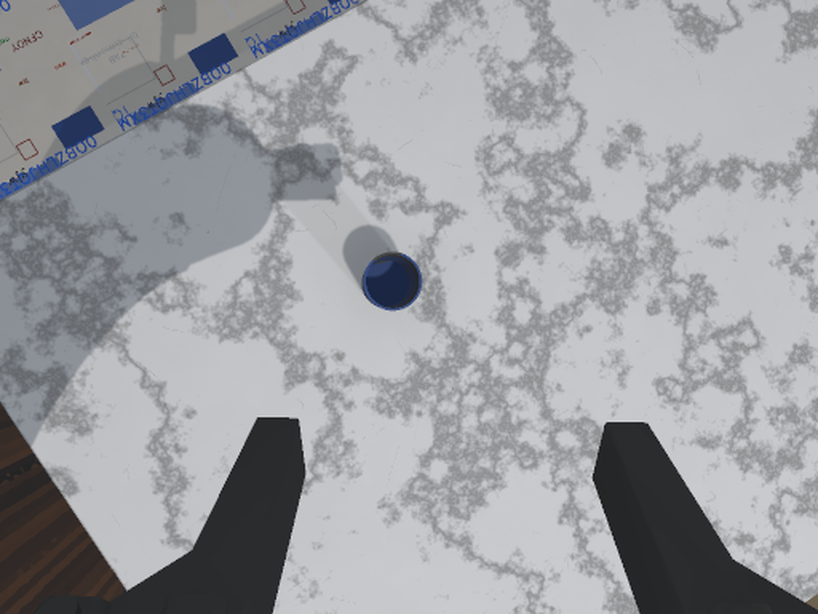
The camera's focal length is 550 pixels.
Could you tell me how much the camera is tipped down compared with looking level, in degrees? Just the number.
84
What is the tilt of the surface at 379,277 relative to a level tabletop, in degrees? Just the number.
0
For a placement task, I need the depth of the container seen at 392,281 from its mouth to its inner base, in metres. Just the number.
0.05
